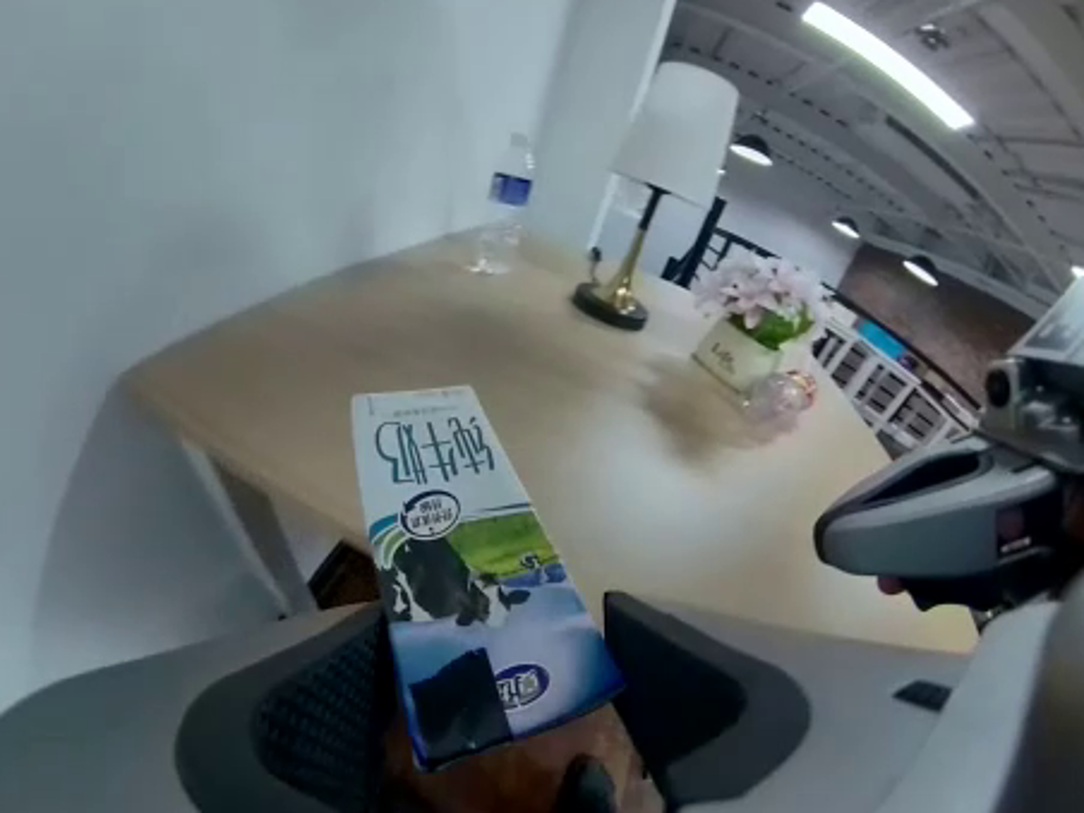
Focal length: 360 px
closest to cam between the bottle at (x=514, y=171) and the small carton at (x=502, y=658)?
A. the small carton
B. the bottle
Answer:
A
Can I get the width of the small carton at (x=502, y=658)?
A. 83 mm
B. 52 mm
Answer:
B
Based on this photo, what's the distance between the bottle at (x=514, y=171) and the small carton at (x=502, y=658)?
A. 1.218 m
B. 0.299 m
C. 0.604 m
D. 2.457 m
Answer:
C
